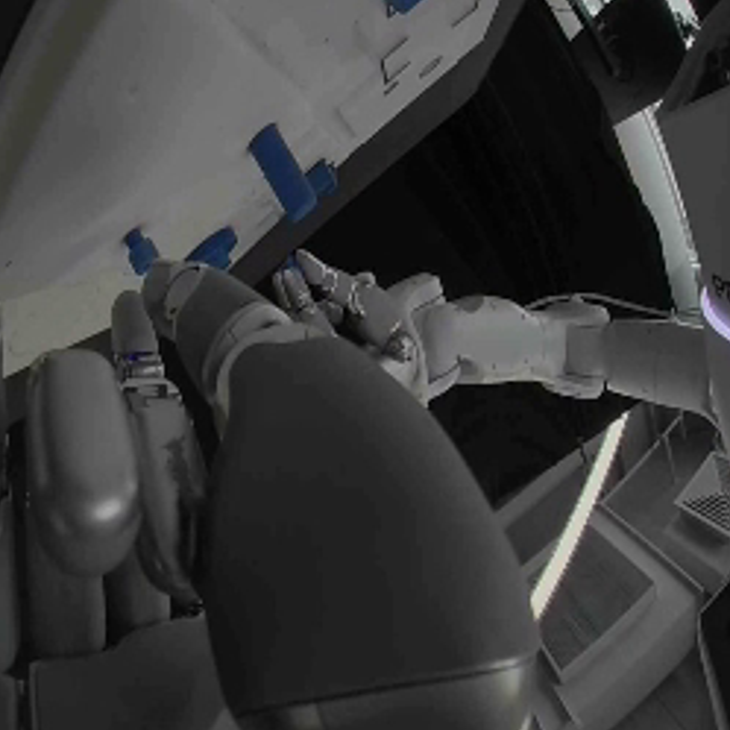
the surface at (370, 121) depth (from camera) ... 34.3 cm
the surface at (10, 230) depth estimate ... 7.8 cm
farther item, the surface at (127, 4) vs the surface at (282, 92) ... The surface at (282, 92)
the surface at (567, 420) depth estimate ... 169.3 cm
